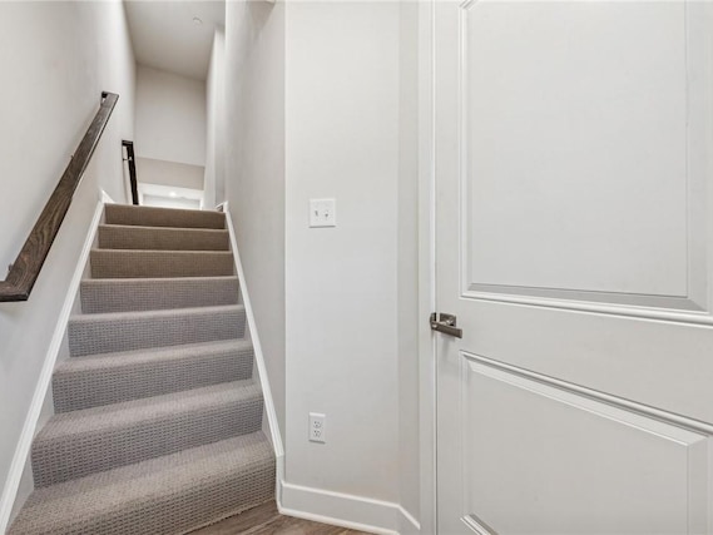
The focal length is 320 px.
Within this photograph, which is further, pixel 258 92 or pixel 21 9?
pixel 258 92

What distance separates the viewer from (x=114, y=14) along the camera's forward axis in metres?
3.25

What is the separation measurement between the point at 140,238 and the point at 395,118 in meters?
2.21

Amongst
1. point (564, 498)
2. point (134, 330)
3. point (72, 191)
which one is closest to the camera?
point (564, 498)

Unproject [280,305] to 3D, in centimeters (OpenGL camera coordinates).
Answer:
(-34, -17, -147)

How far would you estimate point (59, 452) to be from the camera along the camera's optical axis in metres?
1.28

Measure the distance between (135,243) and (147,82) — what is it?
388 centimetres

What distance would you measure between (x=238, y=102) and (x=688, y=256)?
275 cm

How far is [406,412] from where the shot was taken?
1218 mm

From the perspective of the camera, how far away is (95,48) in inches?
99.0

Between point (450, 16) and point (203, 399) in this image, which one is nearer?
point (450, 16)

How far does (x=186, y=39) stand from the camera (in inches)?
176

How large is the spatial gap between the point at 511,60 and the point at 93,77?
2.91 meters

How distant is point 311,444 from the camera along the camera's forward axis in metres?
1.36

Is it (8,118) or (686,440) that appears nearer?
(686,440)

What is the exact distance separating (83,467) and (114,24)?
387cm

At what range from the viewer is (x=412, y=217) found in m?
1.17

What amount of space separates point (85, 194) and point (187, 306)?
959 millimetres

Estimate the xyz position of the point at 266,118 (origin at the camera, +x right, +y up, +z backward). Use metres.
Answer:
(-0.46, 0.77, -1.70)

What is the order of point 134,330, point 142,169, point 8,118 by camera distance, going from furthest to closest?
1. point 142,169
2. point 134,330
3. point 8,118

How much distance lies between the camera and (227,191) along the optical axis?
121 inches

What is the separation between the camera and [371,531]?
1262 mm

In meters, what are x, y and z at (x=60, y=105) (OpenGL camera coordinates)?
(-1.48, 0.81, -1.72)
